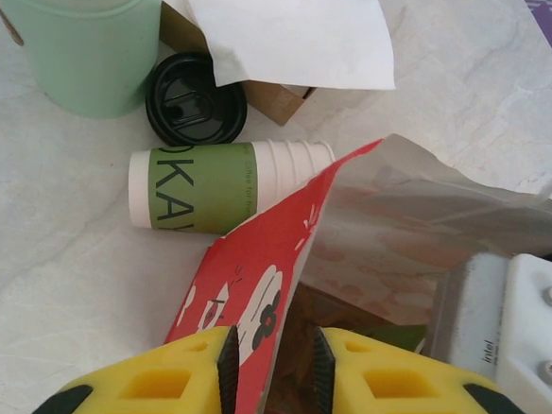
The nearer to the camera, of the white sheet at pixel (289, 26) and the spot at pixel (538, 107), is the white sheet at pixel (289, 26).
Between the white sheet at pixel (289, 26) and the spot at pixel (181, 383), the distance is 35.7cm.
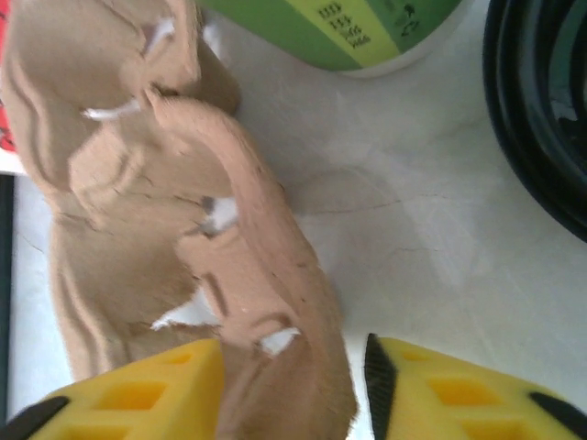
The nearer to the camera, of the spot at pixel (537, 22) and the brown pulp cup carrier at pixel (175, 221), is the spot at pixel (537, 22).
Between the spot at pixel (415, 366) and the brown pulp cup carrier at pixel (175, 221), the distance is 9.3cm.
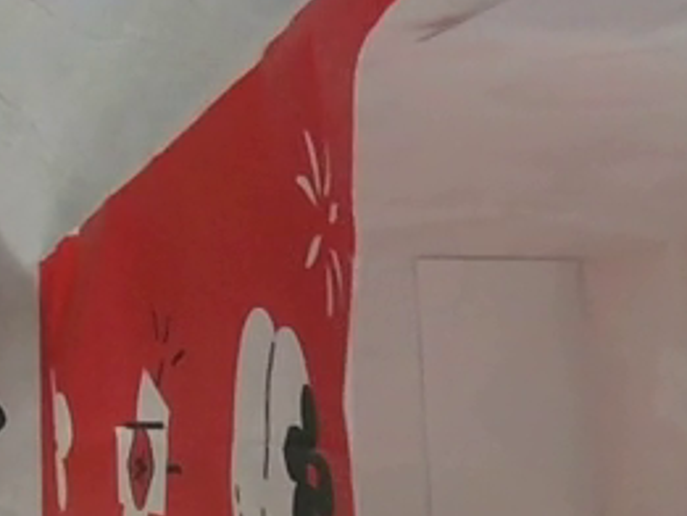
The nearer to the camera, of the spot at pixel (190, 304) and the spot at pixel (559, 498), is the spot at pixel (190, 304).
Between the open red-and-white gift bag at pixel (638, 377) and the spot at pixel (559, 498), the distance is 5.4cm.
